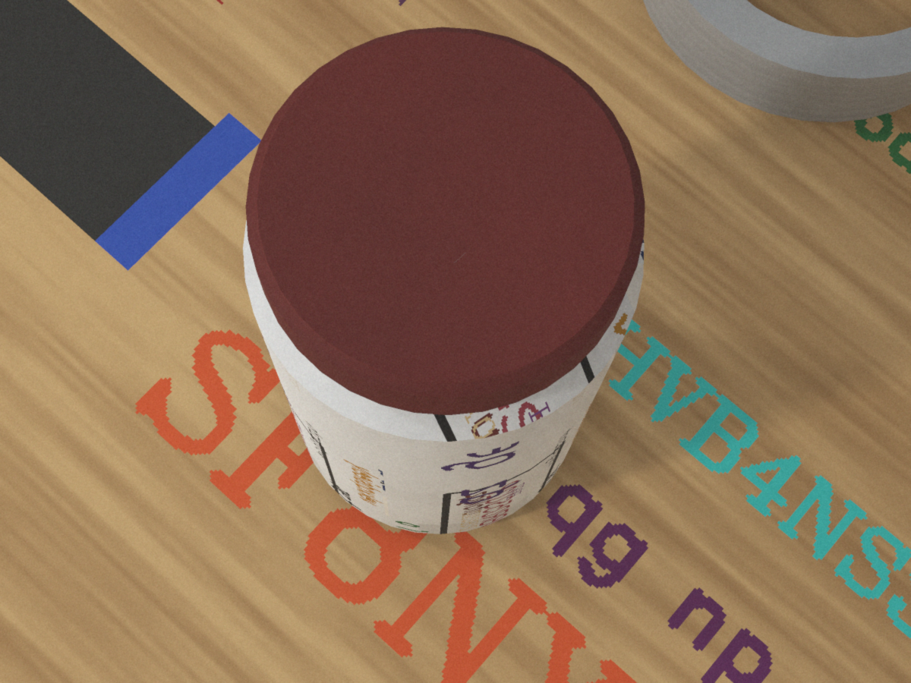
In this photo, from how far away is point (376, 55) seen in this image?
214 mm

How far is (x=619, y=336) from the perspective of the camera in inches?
8.73

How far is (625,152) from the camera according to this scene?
211mm

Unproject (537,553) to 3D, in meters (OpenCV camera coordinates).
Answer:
(0.019, 0.050, 0.316)

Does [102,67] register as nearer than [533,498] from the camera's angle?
No

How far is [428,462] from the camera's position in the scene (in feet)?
0.766

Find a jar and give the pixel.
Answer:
(442, 269)

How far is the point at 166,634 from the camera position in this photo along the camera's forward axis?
0.309m

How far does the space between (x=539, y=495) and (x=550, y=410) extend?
4.14 inches

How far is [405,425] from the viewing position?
8.48 inches

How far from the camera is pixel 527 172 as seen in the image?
209mm

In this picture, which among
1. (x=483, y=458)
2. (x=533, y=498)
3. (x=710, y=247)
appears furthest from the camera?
(x=710, y=247)

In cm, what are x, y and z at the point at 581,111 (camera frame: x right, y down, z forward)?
(2.0, -3.7, 21.2)

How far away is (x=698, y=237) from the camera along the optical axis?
1.117 feet

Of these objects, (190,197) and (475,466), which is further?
(190,197)

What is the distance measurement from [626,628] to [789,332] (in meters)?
0.085

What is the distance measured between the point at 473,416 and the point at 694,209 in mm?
148

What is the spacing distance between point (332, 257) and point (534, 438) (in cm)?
5.2
